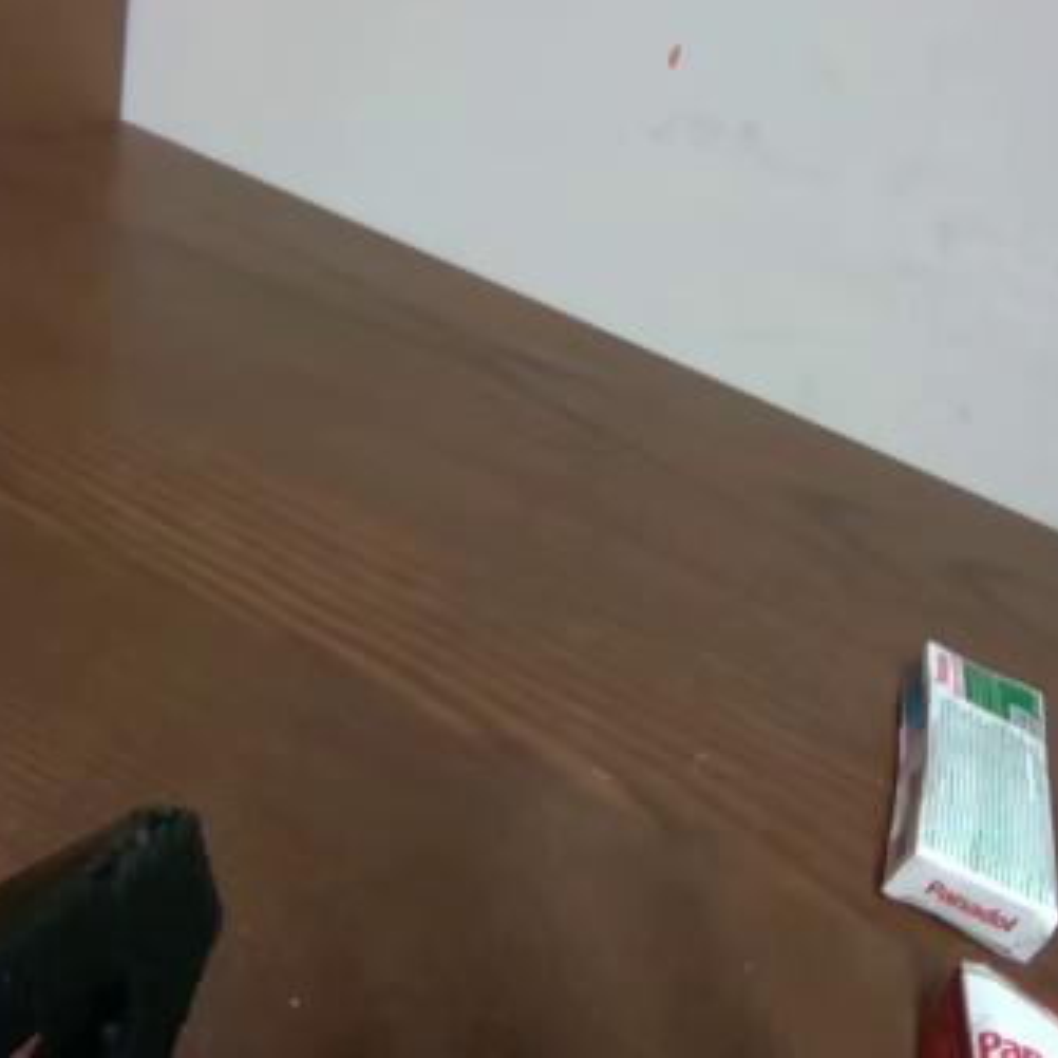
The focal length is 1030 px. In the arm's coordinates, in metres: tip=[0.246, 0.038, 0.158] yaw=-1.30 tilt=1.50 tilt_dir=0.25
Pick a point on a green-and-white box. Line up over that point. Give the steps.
Green-and-white box: at (977, 799)
Where the gripper would land: below the picture
Gap right in the picture ≈ 0.153 m
Gap up in the picture ≈ 0.175 m
Picture right, in the arm's axes = (cos(yaw), sin(yaw)) = (cos(-1.30), sin(-1.30)) = (0.267, -0.964)
Picture up, in the arm's axes = (-sin(yaw), cos(yaw)) = (0.964, 0.267)
Move = gap right · picture right + gap up · picture up = 0.153 · (0.267, -0.964) + 0.175 · (0.964, 0.267) = (0.210, -0.101) m
New position = tip + move = (0.246, 0.038) + (0.210, -0.101) = (0.456, -0.063) m
Distance to move = √(0.210² + (-0.101)²) = 0.233 m
Lined up before moving (within 0.02 m)? 0.233 ≥ 0.02, so no
